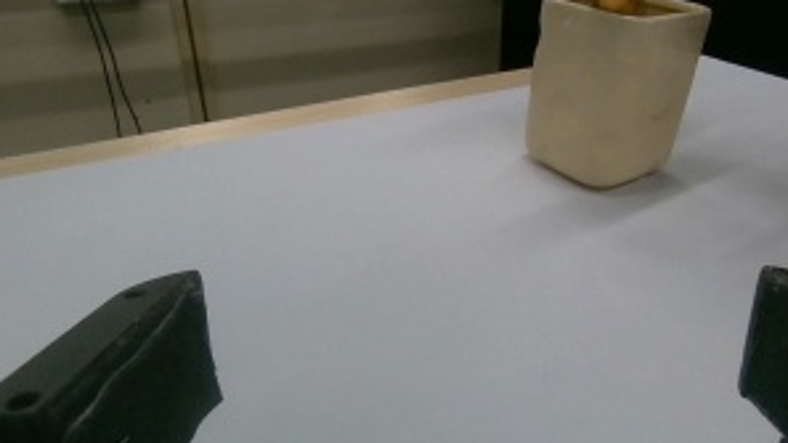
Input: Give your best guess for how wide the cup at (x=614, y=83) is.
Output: Roughly 10 centimetres.
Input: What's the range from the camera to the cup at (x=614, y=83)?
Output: The cup at (x=614, y=83) sits about 33 centimetres away.
